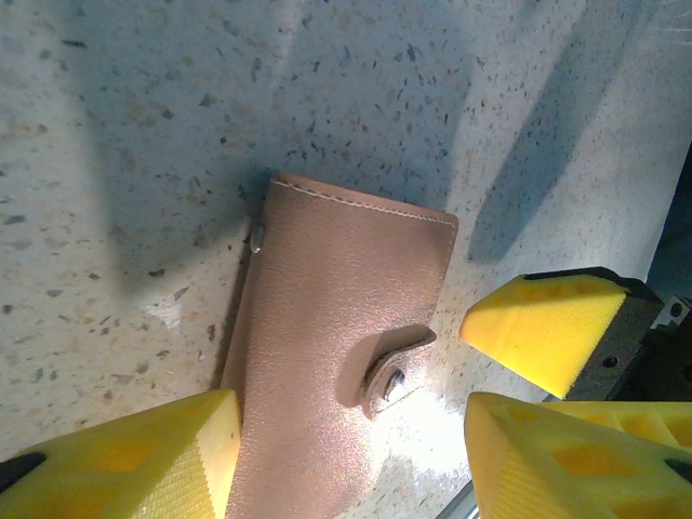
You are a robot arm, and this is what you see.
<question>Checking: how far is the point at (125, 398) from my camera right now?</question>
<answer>93 mm</answer>
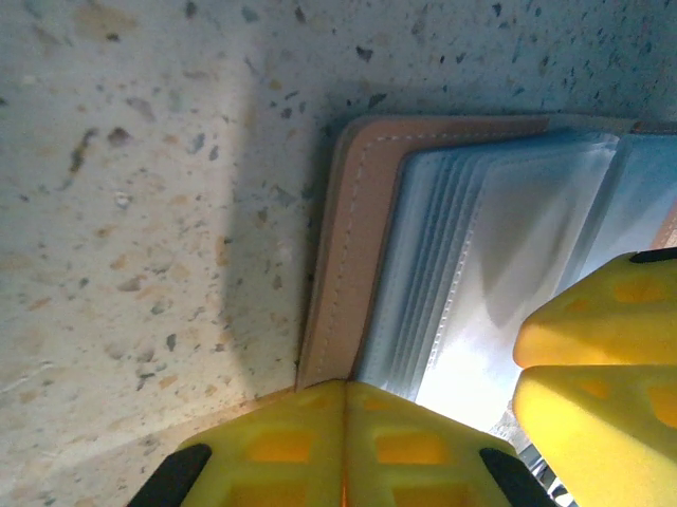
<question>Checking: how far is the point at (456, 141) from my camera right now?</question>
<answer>73 mm</answer>
